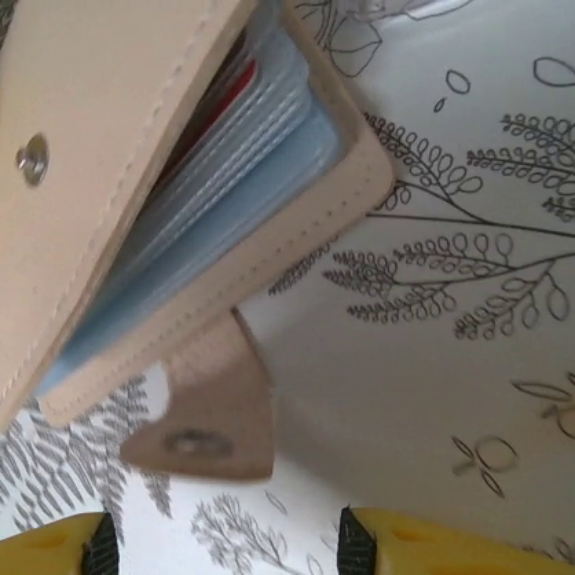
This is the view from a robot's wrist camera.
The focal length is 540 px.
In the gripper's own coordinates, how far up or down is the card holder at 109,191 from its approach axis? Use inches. 2.2 inches up.
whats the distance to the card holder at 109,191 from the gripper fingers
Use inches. Approximately 2.4 inches.
